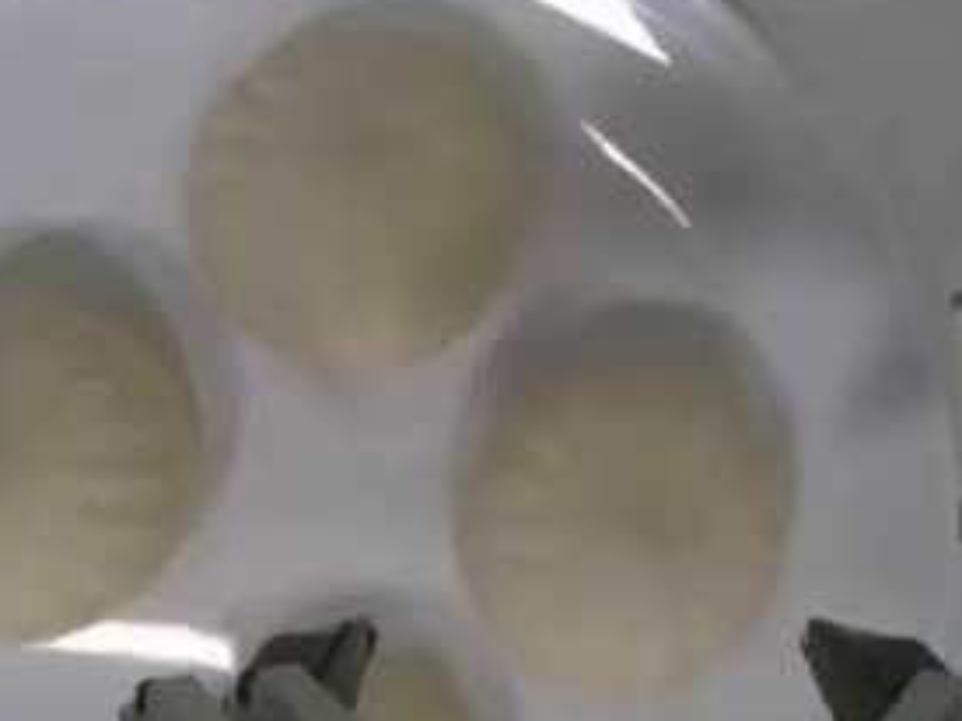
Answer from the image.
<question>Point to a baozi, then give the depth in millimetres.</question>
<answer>x=358, y=180, 283 mm</answer>
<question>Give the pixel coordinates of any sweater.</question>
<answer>Not visible</answer>
